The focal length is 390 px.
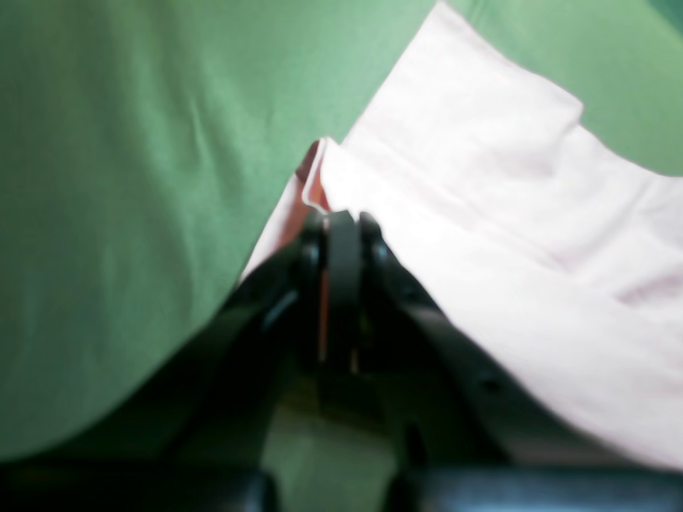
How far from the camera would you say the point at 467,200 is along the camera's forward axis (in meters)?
0.264

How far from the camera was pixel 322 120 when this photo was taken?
245 mm

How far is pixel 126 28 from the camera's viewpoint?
0.219 meters

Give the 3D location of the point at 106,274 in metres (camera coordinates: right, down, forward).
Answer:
(-0.115, 0.009, 0.186)

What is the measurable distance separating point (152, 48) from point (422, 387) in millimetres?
241

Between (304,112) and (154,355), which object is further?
(304,112)

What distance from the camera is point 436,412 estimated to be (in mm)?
70

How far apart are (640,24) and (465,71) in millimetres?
243

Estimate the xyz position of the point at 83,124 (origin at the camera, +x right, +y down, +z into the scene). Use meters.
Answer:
(-0.136, -0.069, 0.199)

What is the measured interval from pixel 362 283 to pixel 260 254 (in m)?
0.121

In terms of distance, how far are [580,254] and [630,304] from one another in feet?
0.169

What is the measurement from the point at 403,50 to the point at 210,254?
0.200 meters

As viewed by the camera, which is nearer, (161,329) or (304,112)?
(161,329)

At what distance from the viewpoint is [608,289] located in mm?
276

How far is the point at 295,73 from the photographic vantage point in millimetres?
247

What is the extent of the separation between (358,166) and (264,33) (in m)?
0.105

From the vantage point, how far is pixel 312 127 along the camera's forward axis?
242 millimetres

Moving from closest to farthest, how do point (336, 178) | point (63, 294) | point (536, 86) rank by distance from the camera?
point (63, 294), point (336, 178), point (536, 86)

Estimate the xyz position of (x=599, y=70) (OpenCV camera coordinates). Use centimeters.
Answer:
(22.8, -16.5, 34.6)

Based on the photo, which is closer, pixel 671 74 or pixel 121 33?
pixel 121 33

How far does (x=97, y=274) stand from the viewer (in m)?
0.185

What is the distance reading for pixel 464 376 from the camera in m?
0.065

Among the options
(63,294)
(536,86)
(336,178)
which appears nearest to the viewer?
(63,294)
